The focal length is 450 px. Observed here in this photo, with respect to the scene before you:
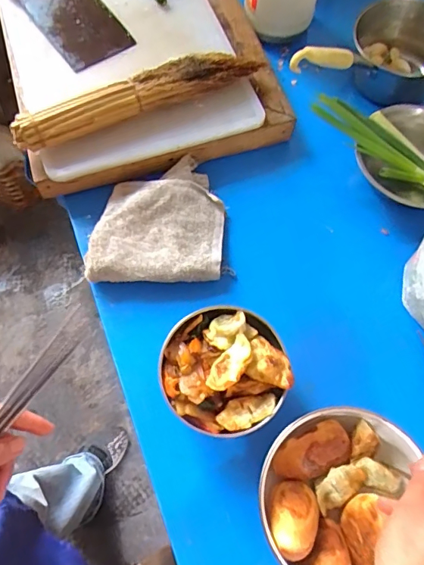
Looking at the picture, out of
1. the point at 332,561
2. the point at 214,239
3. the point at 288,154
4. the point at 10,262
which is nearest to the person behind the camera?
the point at 332,561

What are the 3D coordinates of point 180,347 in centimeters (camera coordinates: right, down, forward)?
(-3.6, 7.4, 50.9)

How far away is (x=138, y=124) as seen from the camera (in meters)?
0.615

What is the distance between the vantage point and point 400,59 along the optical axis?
0.734 metres

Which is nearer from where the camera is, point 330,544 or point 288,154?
point 330,544

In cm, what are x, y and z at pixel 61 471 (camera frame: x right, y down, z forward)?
(-33.3, 41.9, 99.1)

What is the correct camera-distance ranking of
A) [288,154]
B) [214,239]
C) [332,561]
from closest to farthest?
[332,561]
[214,239]
[288,154]

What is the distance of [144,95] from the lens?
59.7cm

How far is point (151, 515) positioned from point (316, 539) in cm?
81.7

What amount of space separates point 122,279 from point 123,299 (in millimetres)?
27

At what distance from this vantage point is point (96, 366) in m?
1.277

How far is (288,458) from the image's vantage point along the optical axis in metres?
0.483

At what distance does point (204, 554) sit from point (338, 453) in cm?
19.7

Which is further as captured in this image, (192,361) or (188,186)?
(188,186)

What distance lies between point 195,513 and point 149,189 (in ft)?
1.367

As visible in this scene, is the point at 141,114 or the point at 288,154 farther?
the point at 288,154

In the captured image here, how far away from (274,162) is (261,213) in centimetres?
8.0

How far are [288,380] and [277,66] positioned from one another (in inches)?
20.91

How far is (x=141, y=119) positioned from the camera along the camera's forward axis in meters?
0.614

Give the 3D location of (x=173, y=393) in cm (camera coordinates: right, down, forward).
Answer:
(-4.2, 11.9, 48.0)

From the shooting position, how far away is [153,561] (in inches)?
34.88

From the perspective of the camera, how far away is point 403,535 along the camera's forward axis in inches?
13.11

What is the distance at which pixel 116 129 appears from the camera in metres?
0.610
